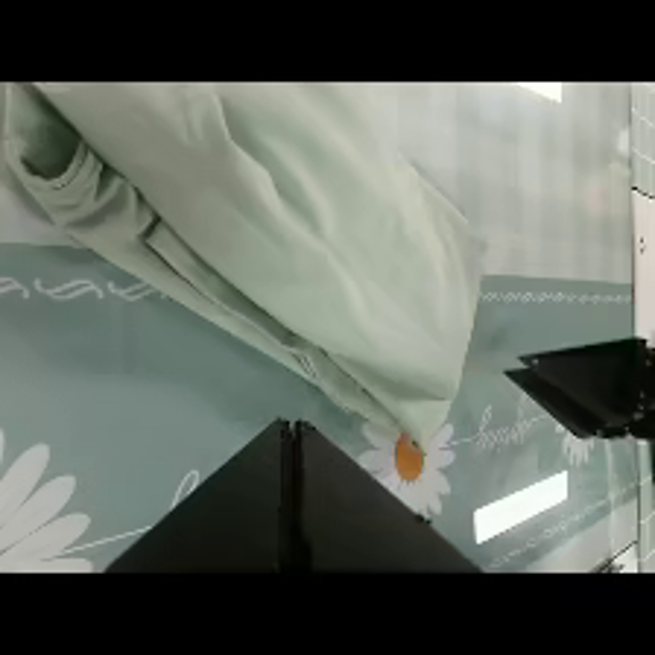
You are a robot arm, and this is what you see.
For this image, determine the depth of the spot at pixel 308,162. In this image, the depth of the spot at pixel 308,162 is roughly 41.6 centimeters.
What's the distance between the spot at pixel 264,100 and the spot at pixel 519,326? The segment joining the spot at pixel 264,100 and the spot at pixel 519,326 has a length of 32.9 centimeters.
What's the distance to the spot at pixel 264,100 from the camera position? The range from the camera to the spot at pixel 264,100 is 39.0 centimeters.
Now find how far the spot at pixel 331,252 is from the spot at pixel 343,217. The straight-line distance between the spot at pixel 343,217 and the spot at pixel 331,252 is 2.6 centimeters.
